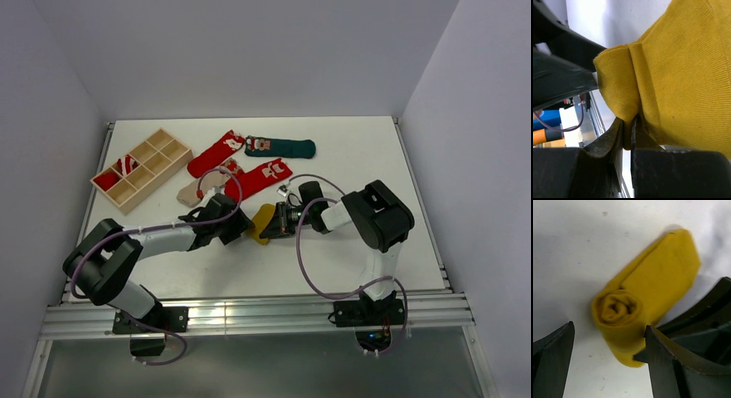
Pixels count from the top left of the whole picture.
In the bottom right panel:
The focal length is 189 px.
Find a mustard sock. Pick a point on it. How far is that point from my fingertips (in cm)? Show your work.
Where the fingertips would meet: at (609, 328), depth ≈ 14.9 cm
Mustard sock: at (656, 280), depth ≈ 18.5 cm
Forward = object depth − fingertip depth = 18.5 − 14.9 = 3.6 cm
Right of the fingertips ≈ 4.5 cm
Down from the fingertips ≈ -4.2 cm
Distance = √(forward² + right² + down²) = √(3.6² + 4.5² + (-4.2)²) = 7.1 cm
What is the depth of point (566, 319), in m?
0.15
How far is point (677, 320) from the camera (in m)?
0.19
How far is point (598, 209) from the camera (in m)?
0.13
